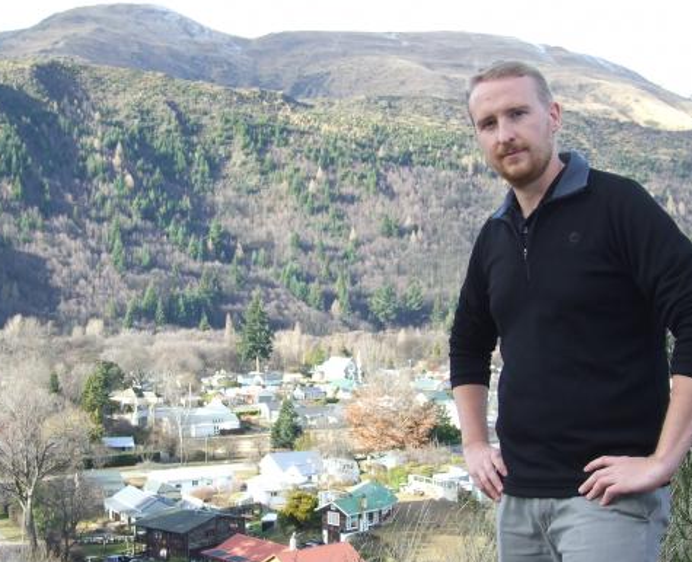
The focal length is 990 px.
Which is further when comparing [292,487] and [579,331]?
[292,487]

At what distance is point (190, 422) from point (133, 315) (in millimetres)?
36811

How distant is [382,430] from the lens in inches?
1082

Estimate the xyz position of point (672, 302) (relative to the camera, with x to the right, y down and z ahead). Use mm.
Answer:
(526, 34, 1591)

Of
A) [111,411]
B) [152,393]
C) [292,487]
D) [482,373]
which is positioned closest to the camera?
[482,373]

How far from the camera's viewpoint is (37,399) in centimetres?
2580

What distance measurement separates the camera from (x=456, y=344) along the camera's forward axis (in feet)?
6.83

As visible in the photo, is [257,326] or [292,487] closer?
[292,487]

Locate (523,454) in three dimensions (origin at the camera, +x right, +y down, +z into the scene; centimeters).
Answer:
(32, 31, 176)

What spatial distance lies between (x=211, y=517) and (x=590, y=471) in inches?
678

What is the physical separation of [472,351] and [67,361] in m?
43.2

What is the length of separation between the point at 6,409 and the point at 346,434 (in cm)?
1035

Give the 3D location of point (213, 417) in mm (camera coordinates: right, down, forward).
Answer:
(-4588, 4716, 34023)

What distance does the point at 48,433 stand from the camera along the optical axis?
75.9ft

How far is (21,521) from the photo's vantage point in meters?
20.1

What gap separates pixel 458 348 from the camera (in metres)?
2.09

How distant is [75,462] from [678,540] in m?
20.6

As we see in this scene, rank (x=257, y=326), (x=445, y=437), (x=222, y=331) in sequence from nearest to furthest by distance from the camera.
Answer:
1. (x=445, y=437)
2. (x=257, y=326)
3. (x=222, y=331)

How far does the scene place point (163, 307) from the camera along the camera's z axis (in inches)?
2740

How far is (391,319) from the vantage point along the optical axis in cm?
7301

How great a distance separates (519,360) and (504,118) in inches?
17.1

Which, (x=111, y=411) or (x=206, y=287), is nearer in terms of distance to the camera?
(x=111, y=411)

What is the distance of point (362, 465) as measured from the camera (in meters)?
25.3
